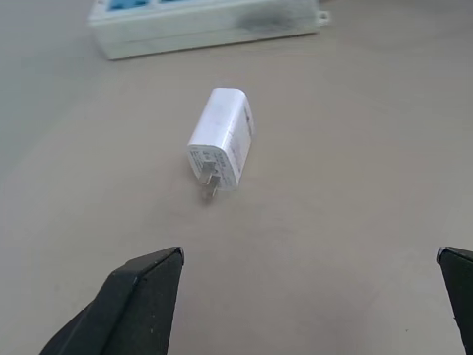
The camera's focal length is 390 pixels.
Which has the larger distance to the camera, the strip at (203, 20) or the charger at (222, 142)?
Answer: the strip
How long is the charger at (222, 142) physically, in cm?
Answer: 6.0 cm
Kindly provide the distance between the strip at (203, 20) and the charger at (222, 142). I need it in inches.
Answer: 5.3 in
